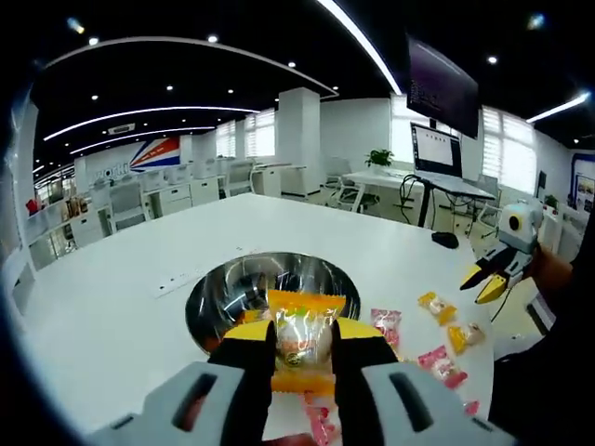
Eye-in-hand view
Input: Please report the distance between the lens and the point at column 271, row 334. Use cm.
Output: 9.7 cm
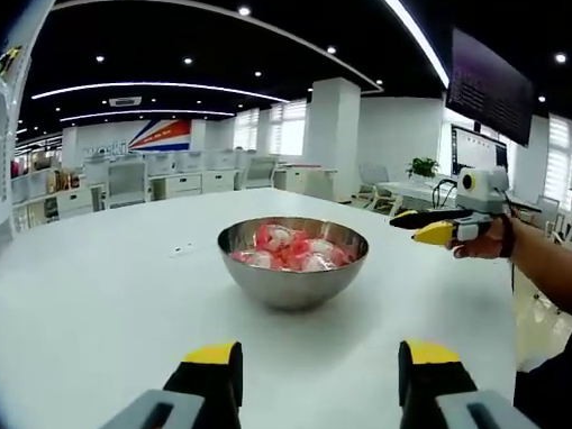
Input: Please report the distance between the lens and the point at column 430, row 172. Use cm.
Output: 245.3 cm
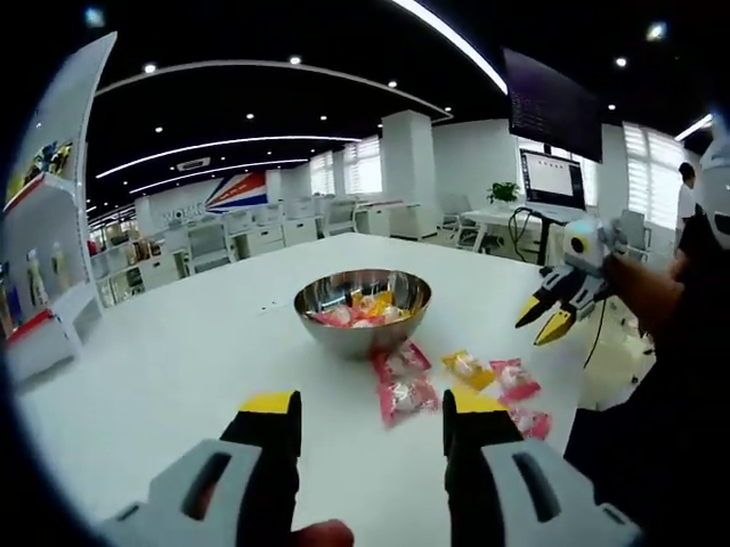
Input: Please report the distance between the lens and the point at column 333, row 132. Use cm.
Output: 495.8 cm
